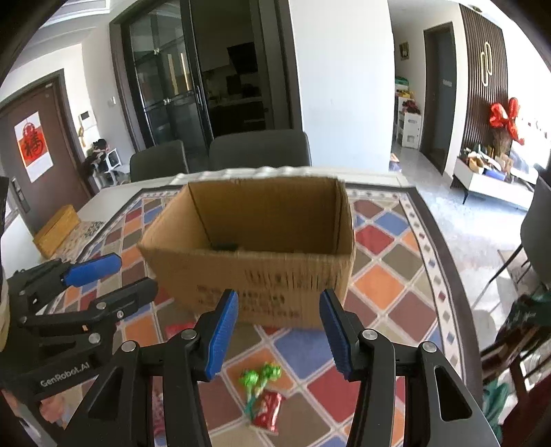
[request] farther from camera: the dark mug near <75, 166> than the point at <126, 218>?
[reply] Can't see any dark mug.
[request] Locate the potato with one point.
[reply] Potato not found.
[request] In this picture, how far from the camera is the red packet near <268, 411>? No need to be exact.
[reply] 0.17 metres.
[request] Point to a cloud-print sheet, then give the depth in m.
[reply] No cloud-print sheet visible.
